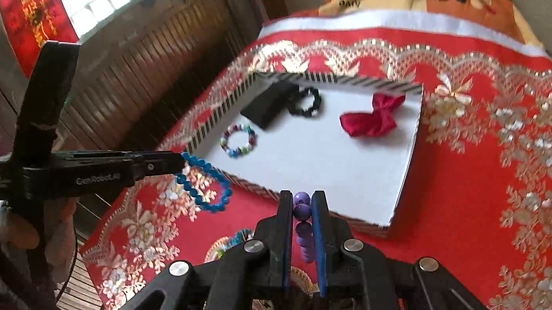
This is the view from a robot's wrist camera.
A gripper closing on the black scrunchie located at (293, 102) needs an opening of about 5.9 centimetres.
